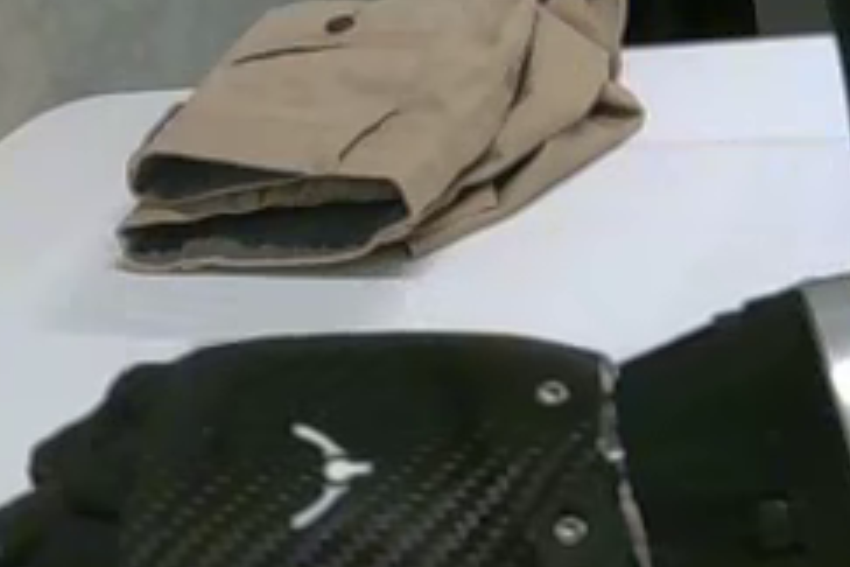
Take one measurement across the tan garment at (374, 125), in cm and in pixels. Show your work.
Real span ≈ 25.1 cm
Edges: (126, 172), (625, 78)
Span in the image = √((625 − 126)² + (172 − 78)²) = 508 px
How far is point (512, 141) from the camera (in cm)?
63.0
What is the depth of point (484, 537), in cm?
23.9
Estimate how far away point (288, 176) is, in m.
0.610
